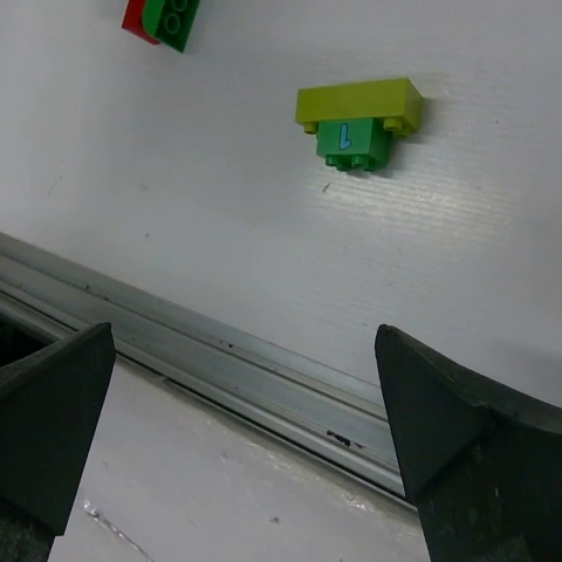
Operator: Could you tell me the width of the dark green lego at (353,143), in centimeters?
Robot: The dark green lego at (353,143): about 2.7 centimeters.
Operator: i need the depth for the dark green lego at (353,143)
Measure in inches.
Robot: Maybe 9.7 inches.
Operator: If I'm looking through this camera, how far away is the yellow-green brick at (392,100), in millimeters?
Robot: Close to 234 millimeters.
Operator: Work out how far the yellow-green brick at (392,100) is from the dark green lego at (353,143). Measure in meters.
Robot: Approximately 0.029 meters.
